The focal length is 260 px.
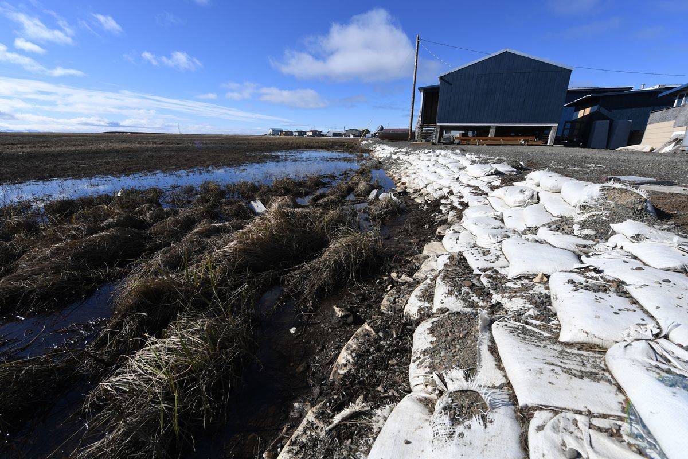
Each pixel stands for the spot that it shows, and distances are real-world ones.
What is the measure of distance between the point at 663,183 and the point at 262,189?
8.55 m

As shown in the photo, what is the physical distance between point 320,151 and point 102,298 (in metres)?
23.4

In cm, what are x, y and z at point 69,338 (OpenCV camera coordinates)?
(-265, 105, 254)

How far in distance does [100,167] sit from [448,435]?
16.7 m

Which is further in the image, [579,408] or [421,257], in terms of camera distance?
[421,257]

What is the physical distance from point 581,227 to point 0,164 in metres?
21.3

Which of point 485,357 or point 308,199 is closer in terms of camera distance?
point 485,357

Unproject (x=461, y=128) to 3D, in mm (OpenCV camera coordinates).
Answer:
(8026, -6888, 18047)

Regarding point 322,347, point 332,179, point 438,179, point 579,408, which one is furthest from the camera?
point 332,179

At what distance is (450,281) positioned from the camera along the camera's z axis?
97.7 inches

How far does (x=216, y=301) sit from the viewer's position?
9.34ft

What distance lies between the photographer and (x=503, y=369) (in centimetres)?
149

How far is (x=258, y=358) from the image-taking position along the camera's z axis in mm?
2340

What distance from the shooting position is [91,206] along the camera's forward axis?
610 centimetres

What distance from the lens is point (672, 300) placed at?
156 cm

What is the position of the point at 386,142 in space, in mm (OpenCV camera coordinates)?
(3596, -7413, 22500)

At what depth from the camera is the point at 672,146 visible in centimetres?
1098

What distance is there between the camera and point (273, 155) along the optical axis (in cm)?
1981

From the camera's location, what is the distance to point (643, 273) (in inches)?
73.8

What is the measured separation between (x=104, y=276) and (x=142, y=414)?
8.95 feet

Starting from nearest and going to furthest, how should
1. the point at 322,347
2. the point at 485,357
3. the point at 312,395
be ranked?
the point at 485,357
the point at 312,395
the point at 322,347

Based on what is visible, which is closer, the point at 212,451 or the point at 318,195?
the point at 212,451

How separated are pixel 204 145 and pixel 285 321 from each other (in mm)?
33315
